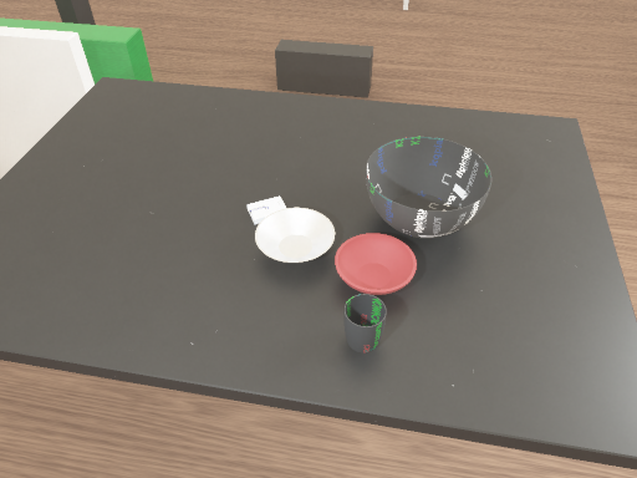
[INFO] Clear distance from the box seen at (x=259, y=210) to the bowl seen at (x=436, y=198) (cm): 14.1
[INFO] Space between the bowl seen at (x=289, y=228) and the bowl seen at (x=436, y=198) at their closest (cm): 7.3
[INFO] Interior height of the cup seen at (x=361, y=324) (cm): 6.0
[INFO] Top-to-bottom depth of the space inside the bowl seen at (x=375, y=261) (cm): 3.1
